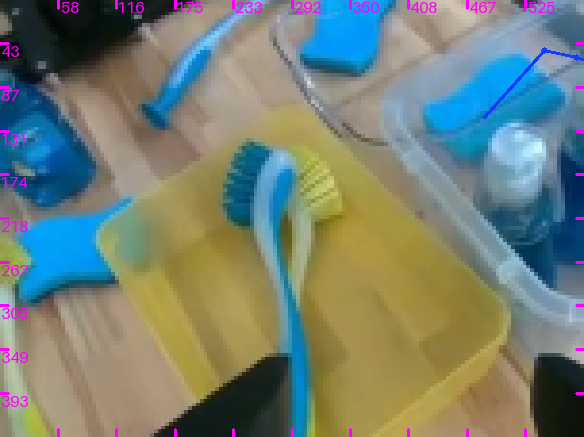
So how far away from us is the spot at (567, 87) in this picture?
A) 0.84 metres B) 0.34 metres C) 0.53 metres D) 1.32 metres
C)
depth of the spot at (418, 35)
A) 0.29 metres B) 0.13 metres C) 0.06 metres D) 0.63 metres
D)
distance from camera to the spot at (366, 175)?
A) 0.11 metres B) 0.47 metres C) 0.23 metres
B)
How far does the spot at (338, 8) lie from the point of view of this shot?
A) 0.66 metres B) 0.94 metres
A)
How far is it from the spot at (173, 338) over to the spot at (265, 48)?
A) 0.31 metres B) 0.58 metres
A)
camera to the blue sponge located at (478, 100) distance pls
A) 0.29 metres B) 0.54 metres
B)
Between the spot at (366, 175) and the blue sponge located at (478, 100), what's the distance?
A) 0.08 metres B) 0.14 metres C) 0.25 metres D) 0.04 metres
B)
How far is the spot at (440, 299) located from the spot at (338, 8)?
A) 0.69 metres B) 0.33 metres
B)
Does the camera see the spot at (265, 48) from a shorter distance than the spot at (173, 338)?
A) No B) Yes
A)
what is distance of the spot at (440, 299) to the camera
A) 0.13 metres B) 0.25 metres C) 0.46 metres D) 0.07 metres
C)
